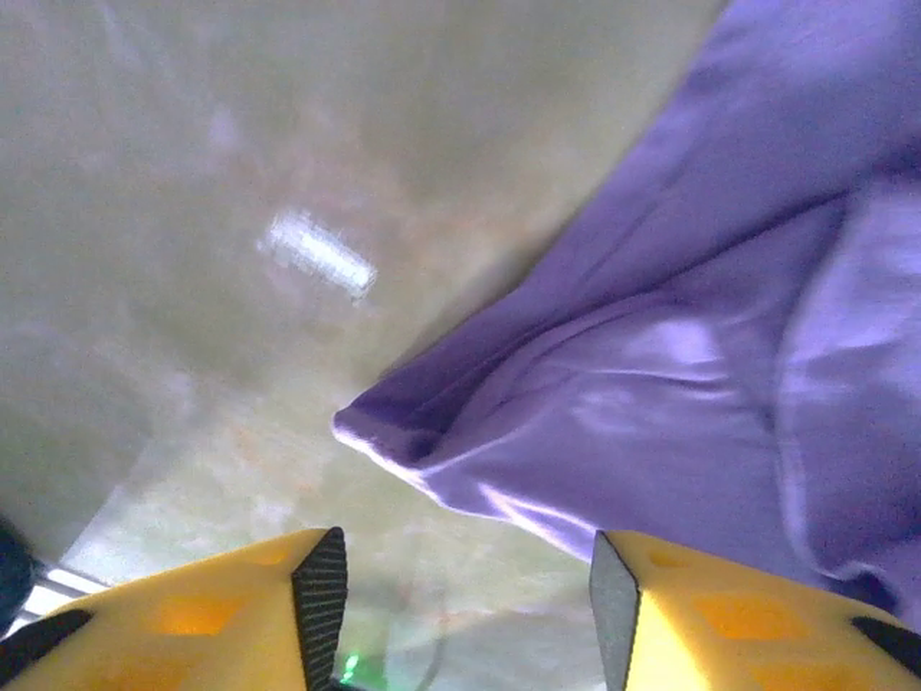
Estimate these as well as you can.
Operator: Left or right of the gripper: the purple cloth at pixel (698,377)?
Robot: Relative to my fingers, the purple cloth at pixel (698,377) is on my right.
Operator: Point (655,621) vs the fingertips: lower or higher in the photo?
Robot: In the photo, point (655,621) appears lower than the fingertips.
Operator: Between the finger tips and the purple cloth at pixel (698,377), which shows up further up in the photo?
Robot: The purple cloth at pixel (698,377) is further up in the photo.
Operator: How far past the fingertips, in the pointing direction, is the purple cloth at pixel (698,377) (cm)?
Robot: Along the gripper's pointing direction, the purple cloth at pixel (698,377) lies ahead of the fingertips by 7.2 cm.
